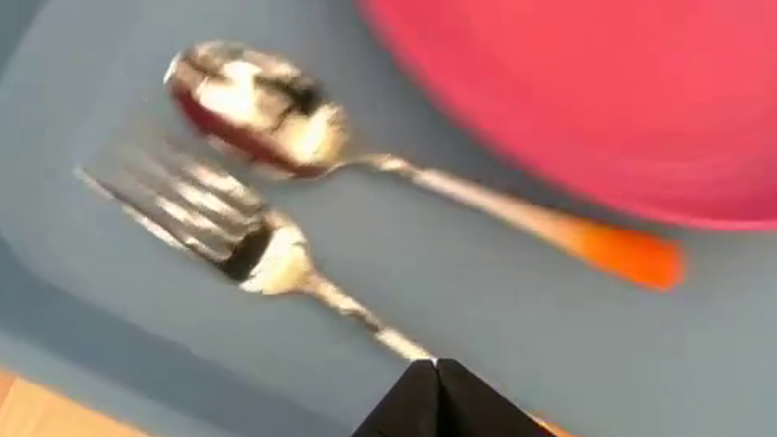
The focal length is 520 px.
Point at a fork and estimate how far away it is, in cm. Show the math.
Position in the image: (194, 207)
Opposite edges: (239, 287), (283, 215)
Size in pixels = √((283 − 239)² + (287 − 215)²) = 84 px
Real size ≈ 2.6 cm
Distance = focal length × real size ÷ size in pixels = 520 × 2.6 ÷ 84 = 16.1 cm
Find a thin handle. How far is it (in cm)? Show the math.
Position in the image: (640, 256)
Opposite edges: (412, 181), (682, 271)
Size in pixels = √((682 − 412)² + (271 − 181)²) = 285 px
Real size ≈ 9.9 cm
Distance = focal length × real size ÷ size in pixels = 520 × 9.9 ÷ 285 = 18.1 cm
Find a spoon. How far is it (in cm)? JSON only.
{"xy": [258, 106], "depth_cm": 15.9}
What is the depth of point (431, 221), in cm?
16.8
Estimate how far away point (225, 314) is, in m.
0.16
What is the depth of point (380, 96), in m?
0.17
